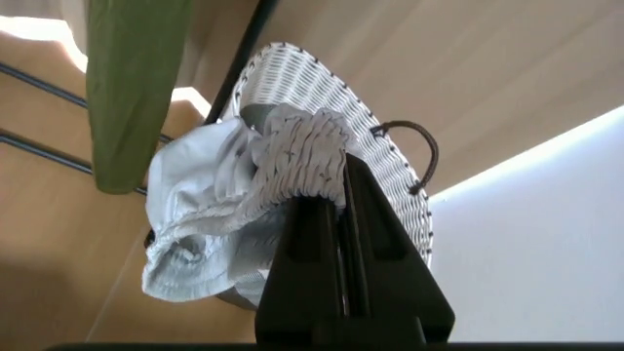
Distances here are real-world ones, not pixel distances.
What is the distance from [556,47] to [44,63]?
1149 mm

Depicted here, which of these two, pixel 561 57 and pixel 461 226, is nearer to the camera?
pixel 561 57

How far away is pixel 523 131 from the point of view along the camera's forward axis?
0.849 meters

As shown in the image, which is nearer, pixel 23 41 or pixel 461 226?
pixel 23 41

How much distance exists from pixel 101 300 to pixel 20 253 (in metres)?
0.167

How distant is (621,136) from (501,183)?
281 mm

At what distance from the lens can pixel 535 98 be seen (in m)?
0.774

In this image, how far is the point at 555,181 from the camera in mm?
789

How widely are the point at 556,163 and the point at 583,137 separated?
8.1cm

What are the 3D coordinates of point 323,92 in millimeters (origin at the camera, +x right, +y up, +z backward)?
(28, 179, -663)

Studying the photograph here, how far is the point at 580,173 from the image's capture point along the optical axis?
0.744 metres

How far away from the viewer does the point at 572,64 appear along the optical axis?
689 mm

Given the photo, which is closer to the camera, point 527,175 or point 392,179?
point 392,179

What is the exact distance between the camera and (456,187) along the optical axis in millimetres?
1052

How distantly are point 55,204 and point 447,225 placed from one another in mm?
1050

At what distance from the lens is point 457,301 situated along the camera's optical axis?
885mm

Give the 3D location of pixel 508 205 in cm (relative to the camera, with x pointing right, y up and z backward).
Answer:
(55.6, -7.8, -87.8)

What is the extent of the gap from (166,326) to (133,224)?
0.224m

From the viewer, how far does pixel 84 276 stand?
1.979 ft

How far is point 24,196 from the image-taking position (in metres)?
0.608

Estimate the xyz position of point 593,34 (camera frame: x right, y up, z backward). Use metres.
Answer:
(0.579, 0.292, -0.636)
